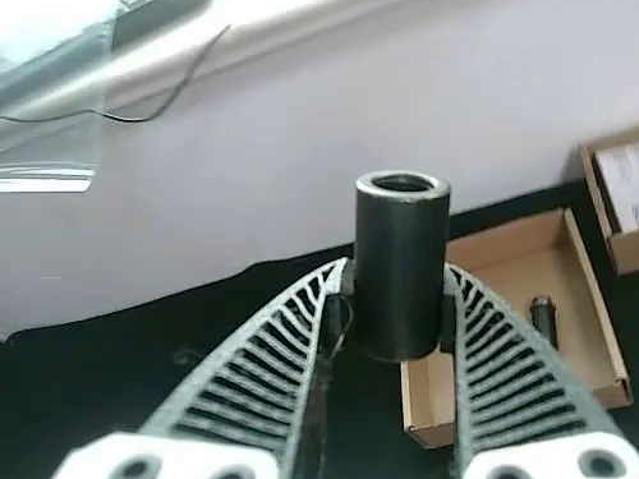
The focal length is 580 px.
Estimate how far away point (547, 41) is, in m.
0.449
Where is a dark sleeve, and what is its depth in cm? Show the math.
Pixel: (401, 230)
Opposite edges: (399, 362), (403, 172)
Apparent size = sqrt((403 - 399)**2 + (362 - 172)**2) = 190 px
Physical size ~ 4.3 cm
Depth = focal length * physical size / apparent size = 580 * 4.3 / 190 = 13.1 cm
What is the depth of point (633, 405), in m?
0.394
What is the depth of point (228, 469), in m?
0.074
